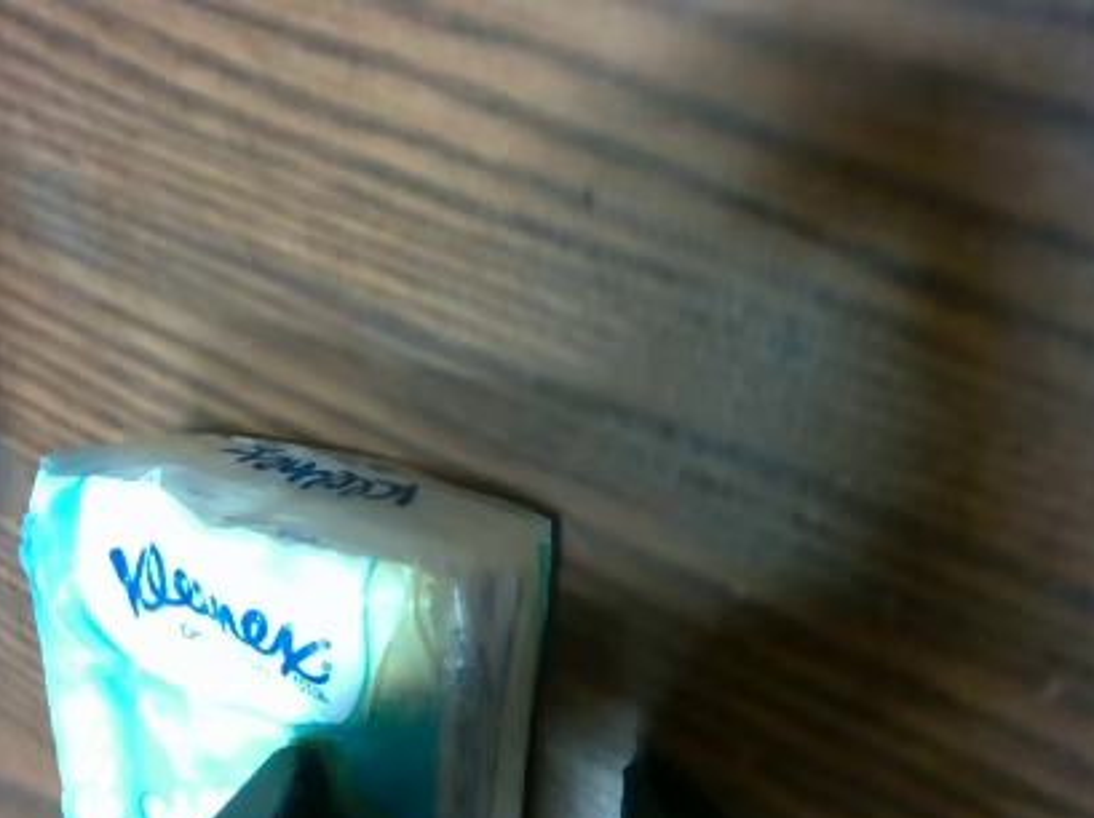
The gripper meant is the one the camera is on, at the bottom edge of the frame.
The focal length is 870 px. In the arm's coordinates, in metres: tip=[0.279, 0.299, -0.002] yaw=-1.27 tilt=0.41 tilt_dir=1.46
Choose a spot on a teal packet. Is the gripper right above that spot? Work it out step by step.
Teal packet: pixel (290, 592)
Going straight down, the gripper lands at: (498, 796)
Offset right in the image ≈ -0.019 m
Offset up in the image ≈ 0.025 m
Image right, in the arm's axes = (cos(yaw), sin(yaw)) = (cos(-1.27), sin(-1.27)) = (0.296, -0.955)
Image up, in the arm's axes = (-sin(yaw), cos(yaw)) = (0.955, 0.296)
Move = offset right × image right + offset up × image up = -0.019 × (0.296, -0.955) + 0.025 × (0.955, 0.296) = (0.018, 0.026) m
Target = tip + move = (0.279, 0.299) + (0.018, 0.026) = (0.297, 0.325) m
Length of the move = √(0.018² + 0.026²) = 0.032 m
Lined up (within 0.02 m)? 0.032 ≥ 0.02, so no
